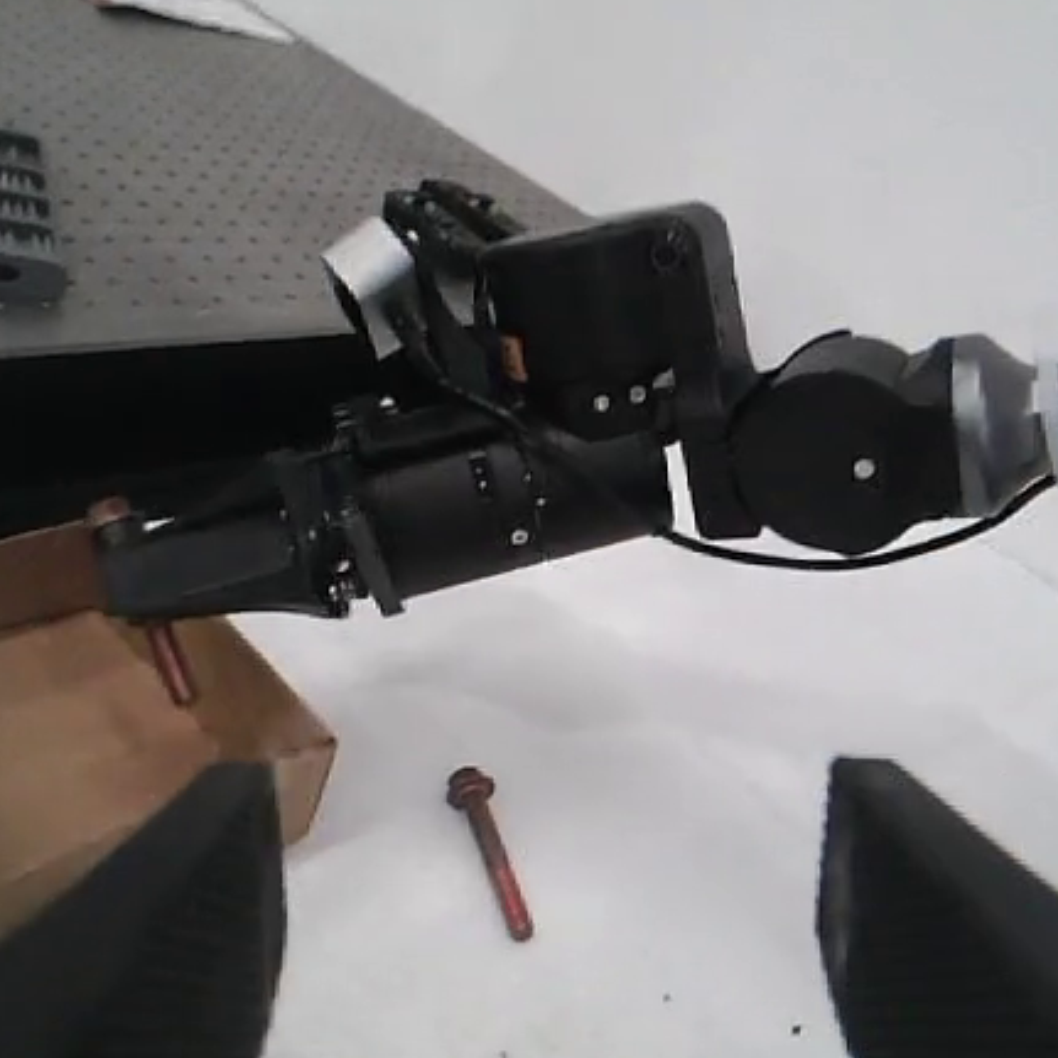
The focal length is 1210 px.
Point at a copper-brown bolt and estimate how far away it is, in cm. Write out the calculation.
Pixel: (472, 789)
Opposite edges: (464, 769), (509, 933)
Span in the image = sqrt((509 - 464)**2 + (933 - 769)**2) = 170 px
Physical span ~ 6.8 cm
Depth = focal length * physical span / span in the image = 1210 * 6.8 / 170 = 48.4 cm
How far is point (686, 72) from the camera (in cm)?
94.6
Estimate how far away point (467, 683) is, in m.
0.554
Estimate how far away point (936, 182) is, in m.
0.827
